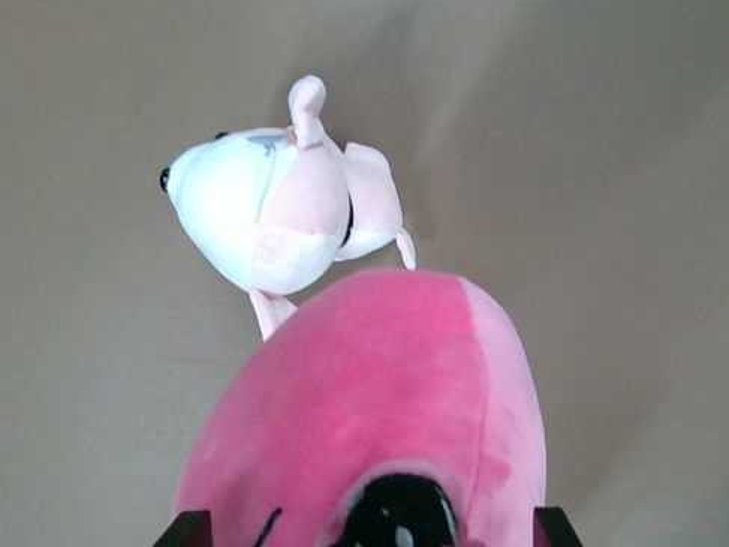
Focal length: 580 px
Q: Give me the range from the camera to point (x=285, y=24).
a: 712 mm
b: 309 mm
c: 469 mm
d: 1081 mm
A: c
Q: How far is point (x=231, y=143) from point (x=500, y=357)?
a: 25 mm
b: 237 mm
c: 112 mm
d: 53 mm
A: b
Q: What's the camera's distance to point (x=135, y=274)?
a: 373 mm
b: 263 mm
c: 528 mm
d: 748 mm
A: c
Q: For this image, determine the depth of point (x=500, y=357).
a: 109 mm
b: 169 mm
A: b
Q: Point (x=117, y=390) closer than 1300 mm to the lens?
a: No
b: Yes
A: b
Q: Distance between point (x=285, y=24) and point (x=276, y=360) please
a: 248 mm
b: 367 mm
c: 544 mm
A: b
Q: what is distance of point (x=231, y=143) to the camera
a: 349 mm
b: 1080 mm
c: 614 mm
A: a
